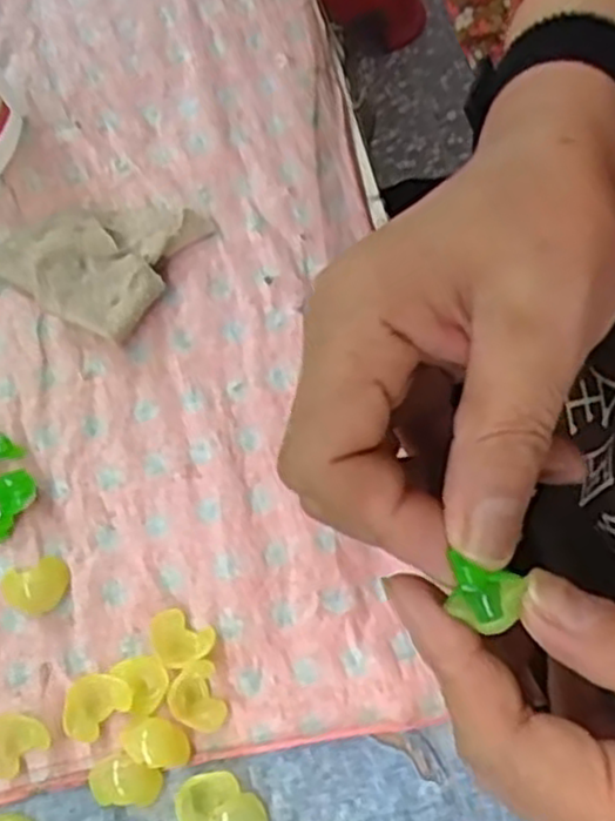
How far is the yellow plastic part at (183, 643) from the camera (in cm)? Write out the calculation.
Edge pixels: (149, 638), (216, 638)
Real size ≈ 2.3 cm
Apparent size = 216 − 149 = 67 px
Focal length ≈ 870 px
Distance = focal length × real size / apparent size = 870 × 2.3 / 67 = 29.9 cm
